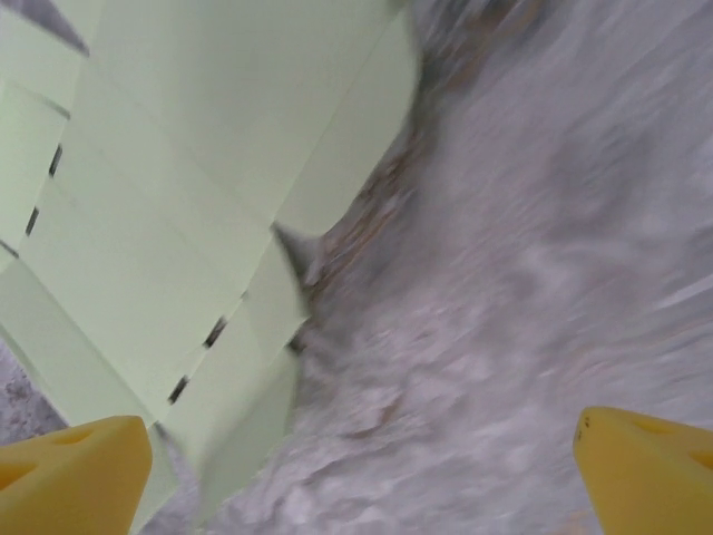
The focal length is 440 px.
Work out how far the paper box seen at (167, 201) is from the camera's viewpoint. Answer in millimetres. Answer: 220mm, roughly.
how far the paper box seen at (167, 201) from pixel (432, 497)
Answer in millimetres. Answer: My estimate is 187mm.
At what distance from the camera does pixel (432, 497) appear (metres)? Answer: Pixel (432, 497) sits about 0.183m away.
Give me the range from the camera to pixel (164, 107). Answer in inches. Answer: Looks like 8.2in.
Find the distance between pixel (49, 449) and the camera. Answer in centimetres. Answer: It's about 7.5cm away.
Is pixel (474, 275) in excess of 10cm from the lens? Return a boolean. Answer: true
